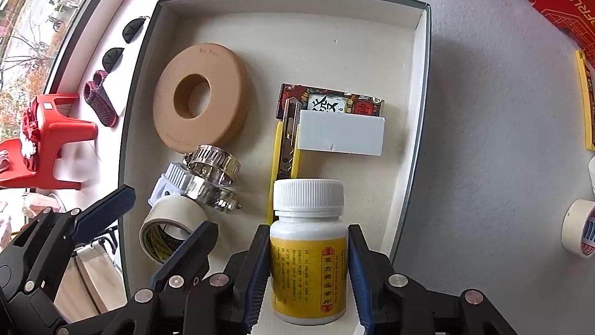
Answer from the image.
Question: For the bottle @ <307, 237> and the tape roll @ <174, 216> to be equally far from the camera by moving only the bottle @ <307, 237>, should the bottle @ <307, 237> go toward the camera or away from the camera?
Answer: away from the camera

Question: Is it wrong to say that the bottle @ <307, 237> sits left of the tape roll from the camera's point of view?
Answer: yes

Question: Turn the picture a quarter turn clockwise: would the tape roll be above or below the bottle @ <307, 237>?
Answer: above

